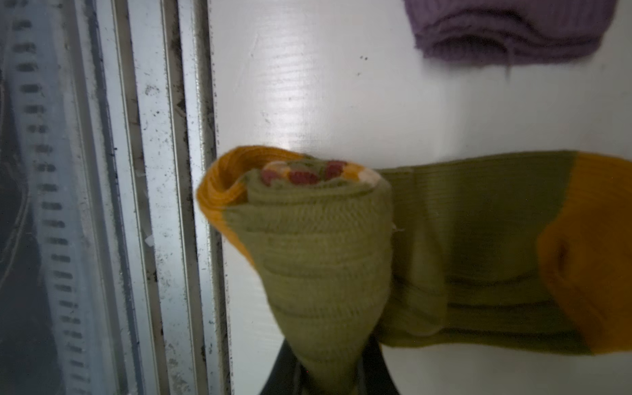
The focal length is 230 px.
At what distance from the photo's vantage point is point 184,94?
126 mm

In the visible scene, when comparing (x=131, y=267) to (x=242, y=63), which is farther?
(x=131, y=267)

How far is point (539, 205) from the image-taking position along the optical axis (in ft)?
0.30

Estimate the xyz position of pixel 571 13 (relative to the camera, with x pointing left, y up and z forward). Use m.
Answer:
(-0.089, 0.060, 0.073)

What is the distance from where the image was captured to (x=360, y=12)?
0.10 metres

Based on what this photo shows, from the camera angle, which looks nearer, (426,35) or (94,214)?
(426,35)

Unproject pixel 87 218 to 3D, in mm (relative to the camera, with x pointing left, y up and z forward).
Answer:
(143, -12, 151)

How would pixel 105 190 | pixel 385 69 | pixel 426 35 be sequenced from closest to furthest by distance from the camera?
pixel 426 35
pixel 385 69
pixel 105 190

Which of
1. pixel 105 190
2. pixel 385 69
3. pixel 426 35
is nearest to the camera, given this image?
pixel 426 35

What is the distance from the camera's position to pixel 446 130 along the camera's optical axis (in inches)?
3.95

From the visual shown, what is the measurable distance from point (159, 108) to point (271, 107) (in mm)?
65

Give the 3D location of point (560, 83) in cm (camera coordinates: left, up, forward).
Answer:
(-10.2, 4.4, 8.8)

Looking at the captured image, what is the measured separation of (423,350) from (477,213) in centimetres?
7.4

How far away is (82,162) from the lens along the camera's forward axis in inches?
5.67

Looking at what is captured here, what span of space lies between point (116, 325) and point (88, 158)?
0.10 metres

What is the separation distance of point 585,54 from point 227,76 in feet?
0.51

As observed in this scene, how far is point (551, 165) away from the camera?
3.46 inches

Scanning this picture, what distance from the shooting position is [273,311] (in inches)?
2.56

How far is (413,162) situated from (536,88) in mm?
56

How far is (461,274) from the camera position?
0.11m

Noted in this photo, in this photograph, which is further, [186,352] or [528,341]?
[186,352]

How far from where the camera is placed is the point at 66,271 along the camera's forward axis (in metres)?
0.16

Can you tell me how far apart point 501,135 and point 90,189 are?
0.742ft
